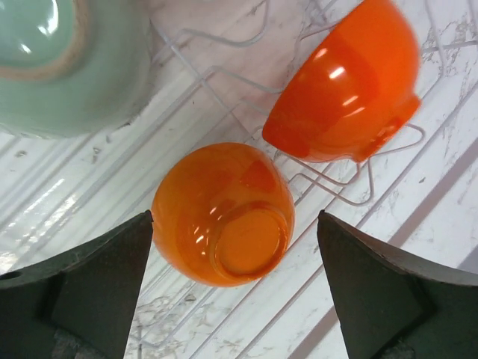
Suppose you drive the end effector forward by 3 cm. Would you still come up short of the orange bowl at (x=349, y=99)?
Yes

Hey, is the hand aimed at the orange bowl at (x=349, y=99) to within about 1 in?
No

